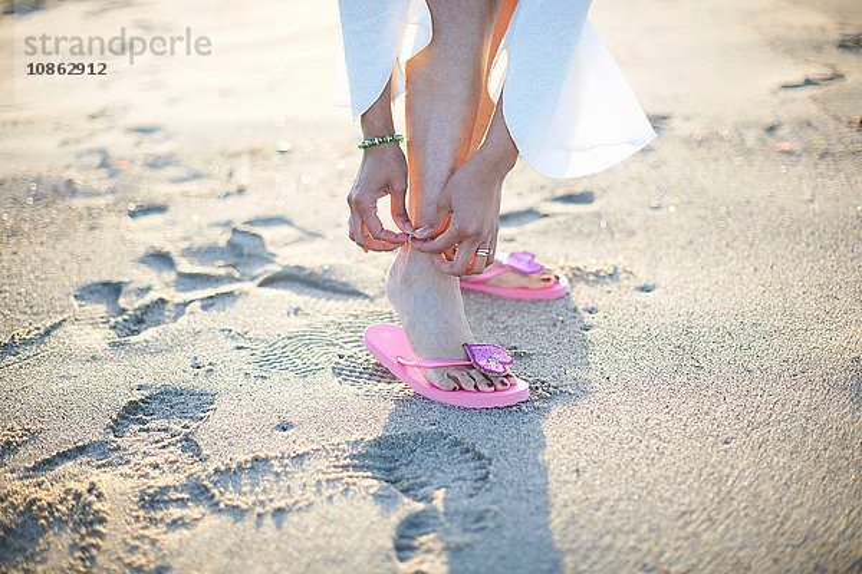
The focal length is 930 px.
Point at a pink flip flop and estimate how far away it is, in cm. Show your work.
Position in the image: (414, 378)
Edges: (364, 342), (529, 396)
Span in the image = sqrt((529 - 364)^2 + (396 - 342)^2) = 174 px
Real span ≈ 21.0 cm
Distance from the camera = focal length * real span / span in the image = 930 * 21.0 / 174 = 112.2 cm
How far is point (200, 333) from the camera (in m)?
1.218
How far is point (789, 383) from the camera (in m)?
1.075
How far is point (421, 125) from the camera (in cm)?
111.1
